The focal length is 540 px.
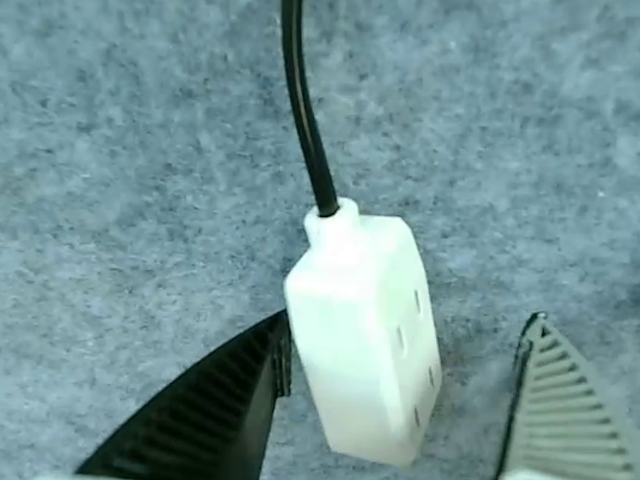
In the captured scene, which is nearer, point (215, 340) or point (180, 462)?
point (180, 462)

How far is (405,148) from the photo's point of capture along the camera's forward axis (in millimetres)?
109

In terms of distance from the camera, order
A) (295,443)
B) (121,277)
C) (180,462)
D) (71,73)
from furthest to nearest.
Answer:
1. (295,443)
2. (121,277)
3. (71,73)
4. (180,462)

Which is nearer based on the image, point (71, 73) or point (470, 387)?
point (71, 73)

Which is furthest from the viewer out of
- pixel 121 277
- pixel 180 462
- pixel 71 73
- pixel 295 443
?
pixel 295 443

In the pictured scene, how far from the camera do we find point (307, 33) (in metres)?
0.098

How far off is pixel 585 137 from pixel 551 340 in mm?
42

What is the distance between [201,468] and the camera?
8.4 cm

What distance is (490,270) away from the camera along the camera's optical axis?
124 mm

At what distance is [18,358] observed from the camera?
0.153 meters

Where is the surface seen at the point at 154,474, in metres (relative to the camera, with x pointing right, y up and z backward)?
(-0.025, -0.035, -0.081)

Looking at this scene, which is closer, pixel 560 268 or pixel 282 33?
pixel 282 33

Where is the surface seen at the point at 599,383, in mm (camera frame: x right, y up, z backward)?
(51, -26, -99)

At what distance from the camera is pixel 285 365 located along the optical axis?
12.3 cm

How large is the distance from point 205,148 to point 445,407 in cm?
9.6

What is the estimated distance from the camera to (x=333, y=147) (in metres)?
0.110

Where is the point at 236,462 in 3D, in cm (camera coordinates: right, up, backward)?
(-1.4, -3.7, -8.9)

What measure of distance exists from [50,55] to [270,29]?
0.043 meters

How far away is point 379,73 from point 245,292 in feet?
0.202

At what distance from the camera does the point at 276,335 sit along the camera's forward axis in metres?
0.120

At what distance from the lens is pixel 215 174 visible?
0.115 m

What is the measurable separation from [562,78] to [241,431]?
8.5 cm
